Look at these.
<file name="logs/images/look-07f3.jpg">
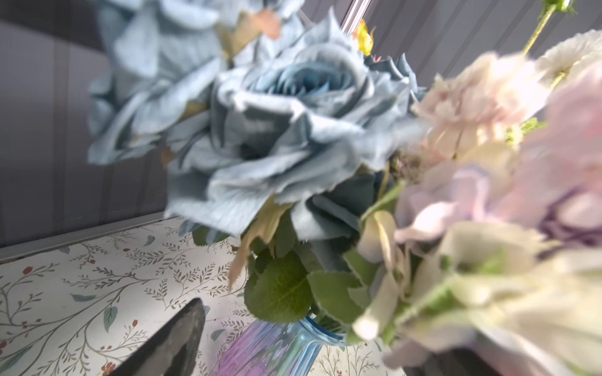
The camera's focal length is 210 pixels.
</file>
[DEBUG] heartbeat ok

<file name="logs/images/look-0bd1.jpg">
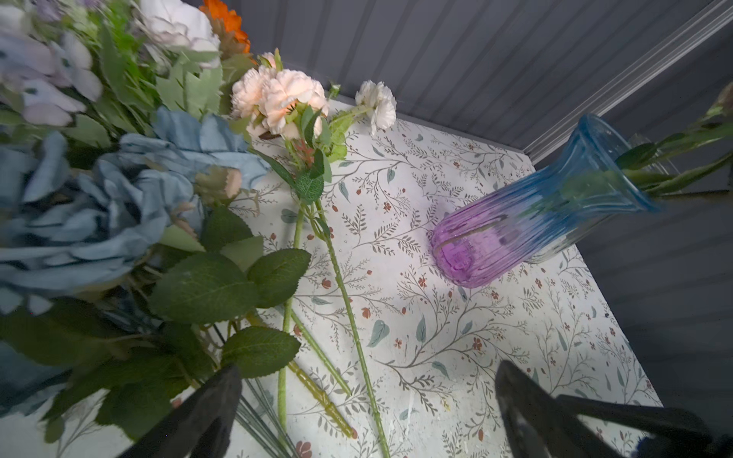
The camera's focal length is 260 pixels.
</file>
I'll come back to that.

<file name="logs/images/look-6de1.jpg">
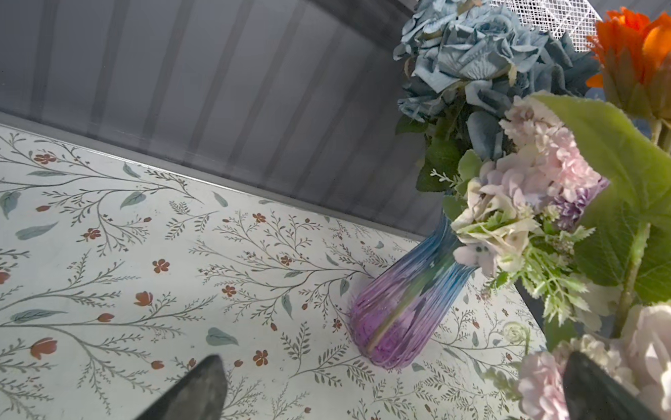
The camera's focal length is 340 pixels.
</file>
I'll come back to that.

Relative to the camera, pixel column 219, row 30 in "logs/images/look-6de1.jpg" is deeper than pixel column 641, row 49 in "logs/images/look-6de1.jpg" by 328 mm.
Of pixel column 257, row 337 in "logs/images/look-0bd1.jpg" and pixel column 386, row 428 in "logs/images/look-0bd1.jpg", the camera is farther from pixel column 386, row 428 in "logs/images/look-0bd1.jpg".
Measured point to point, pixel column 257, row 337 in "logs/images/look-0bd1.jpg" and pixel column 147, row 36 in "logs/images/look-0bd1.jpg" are 208 mm apart.
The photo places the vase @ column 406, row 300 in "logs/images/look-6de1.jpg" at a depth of 403 mm.
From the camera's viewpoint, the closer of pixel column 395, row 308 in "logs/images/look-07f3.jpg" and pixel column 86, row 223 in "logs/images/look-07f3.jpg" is pixel column 395, row 308 in "logs/images/look-07f3.jpg".
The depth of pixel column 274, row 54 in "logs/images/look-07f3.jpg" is 66 mm.
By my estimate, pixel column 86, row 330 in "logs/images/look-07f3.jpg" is 266 mm from the camera.
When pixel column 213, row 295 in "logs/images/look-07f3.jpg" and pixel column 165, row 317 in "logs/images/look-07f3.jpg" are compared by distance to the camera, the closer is pixel column 165, row 317 in "logs/images/look-07f3.jpg".
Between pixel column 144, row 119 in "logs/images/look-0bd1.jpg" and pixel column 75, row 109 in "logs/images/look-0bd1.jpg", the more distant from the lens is pixel column 144, row 119 in "logs/images/look-0bd1.jpg".
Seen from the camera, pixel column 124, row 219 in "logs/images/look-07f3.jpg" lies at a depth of 427 mm.
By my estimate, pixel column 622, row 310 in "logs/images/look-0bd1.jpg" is 566 mm from the camera.
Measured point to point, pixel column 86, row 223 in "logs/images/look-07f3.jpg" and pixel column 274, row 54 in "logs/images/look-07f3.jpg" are 495 mm apart.
